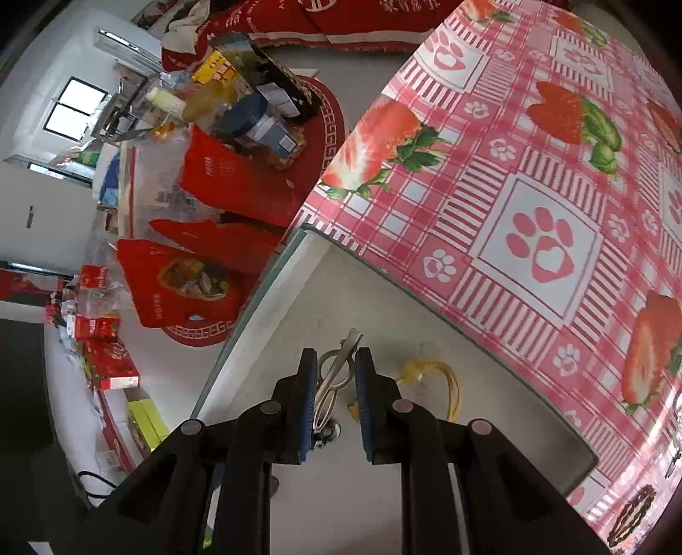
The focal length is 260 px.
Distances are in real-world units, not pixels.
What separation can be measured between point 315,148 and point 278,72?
0.540 ft

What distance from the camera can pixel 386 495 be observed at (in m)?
0.124

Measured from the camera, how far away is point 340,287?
0.509 ft

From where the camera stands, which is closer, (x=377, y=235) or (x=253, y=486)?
(x=253, y=486)

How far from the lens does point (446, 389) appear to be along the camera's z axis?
4.76 inches

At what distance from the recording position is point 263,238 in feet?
1.163

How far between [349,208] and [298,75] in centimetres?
57.4

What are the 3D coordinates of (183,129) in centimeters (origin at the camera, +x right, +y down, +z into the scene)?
(-33.6, -36.2, 43.3)

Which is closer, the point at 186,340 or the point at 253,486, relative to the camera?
the point at 253,486

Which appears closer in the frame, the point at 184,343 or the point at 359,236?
the point at 359,236

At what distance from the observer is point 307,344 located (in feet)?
0.527

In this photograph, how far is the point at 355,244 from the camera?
16.2 cm

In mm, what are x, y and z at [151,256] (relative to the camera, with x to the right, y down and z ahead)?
(-295, -56, 345)

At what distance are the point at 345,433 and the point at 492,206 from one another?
160 mm

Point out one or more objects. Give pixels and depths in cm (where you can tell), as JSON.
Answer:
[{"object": "yellow tie", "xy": [413, 371]}, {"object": "silver metal hair clip", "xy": [335, 376], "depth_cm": 12.4}, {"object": "pink strawberry cloth", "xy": [533, 192], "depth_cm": 11.5}]

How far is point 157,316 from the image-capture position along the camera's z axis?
31.6 cm

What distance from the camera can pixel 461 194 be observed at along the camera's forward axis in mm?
136

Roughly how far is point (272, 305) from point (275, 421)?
0.297 ft
